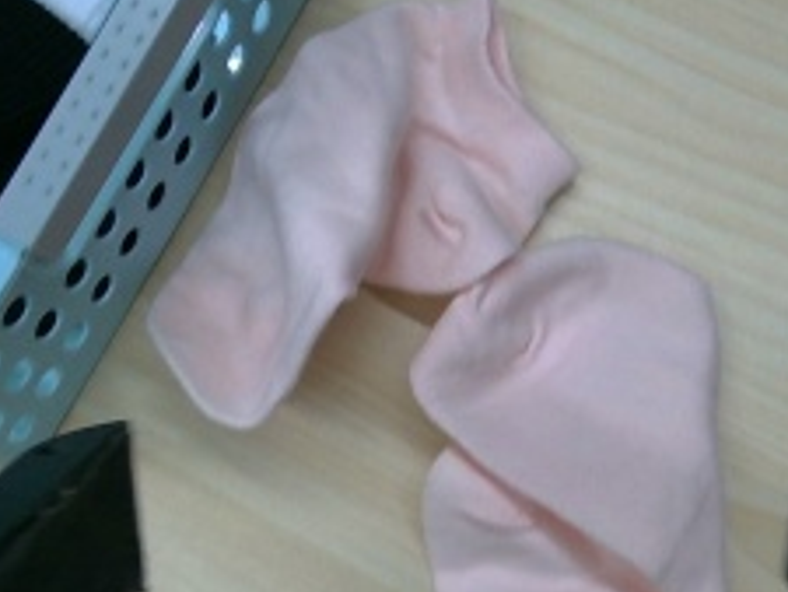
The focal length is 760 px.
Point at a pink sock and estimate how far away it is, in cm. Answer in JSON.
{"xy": [404, 169], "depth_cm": 23.2}
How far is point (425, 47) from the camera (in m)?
0.236
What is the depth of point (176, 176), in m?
0.219
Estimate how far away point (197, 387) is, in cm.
22.6
